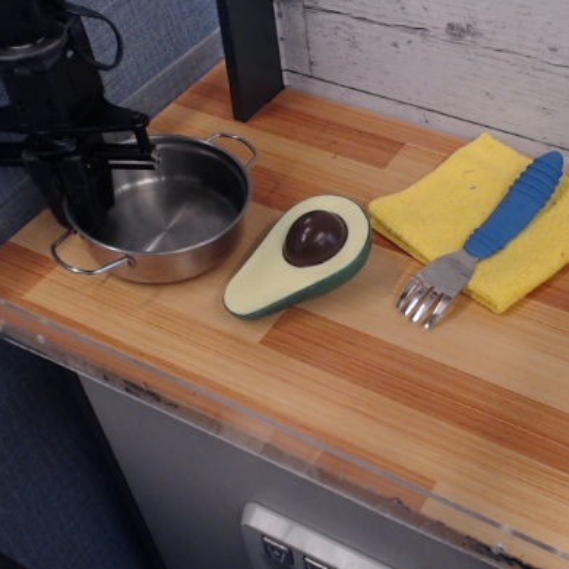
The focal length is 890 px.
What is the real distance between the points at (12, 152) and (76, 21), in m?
0.080
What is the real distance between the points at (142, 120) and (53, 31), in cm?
5.9
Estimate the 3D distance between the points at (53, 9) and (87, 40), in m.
0.039
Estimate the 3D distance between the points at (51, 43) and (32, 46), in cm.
0.9
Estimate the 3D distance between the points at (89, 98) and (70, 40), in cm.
3.4
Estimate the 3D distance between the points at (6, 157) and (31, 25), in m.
0.089
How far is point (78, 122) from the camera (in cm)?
46.2
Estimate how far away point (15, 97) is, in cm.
44.8
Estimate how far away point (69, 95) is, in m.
0.454
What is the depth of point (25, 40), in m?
0.427
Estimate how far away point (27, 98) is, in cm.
44.7
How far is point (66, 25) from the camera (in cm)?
45.1
